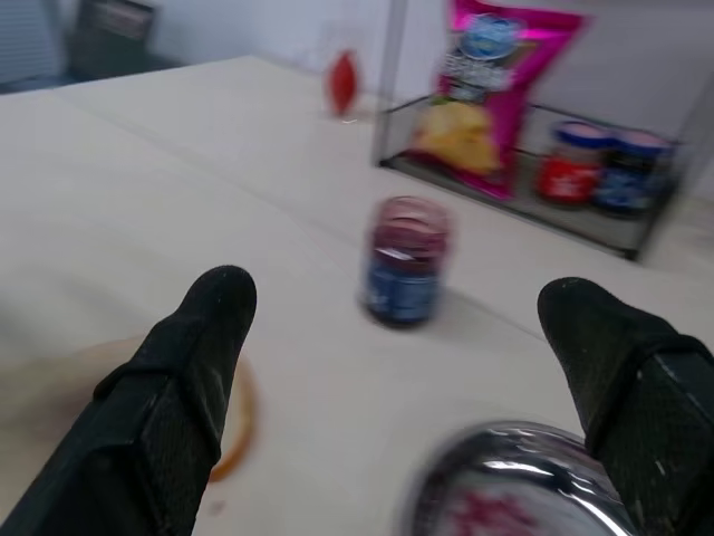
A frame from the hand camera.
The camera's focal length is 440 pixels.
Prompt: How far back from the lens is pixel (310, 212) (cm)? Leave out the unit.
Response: 44.5

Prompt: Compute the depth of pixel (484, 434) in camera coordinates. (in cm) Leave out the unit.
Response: 23.3

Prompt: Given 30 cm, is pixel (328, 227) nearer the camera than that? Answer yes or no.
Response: No

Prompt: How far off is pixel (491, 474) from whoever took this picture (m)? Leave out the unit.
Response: 0.228

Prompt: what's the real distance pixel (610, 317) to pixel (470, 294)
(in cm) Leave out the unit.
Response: 28.9

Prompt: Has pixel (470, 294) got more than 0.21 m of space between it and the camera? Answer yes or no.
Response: Yes

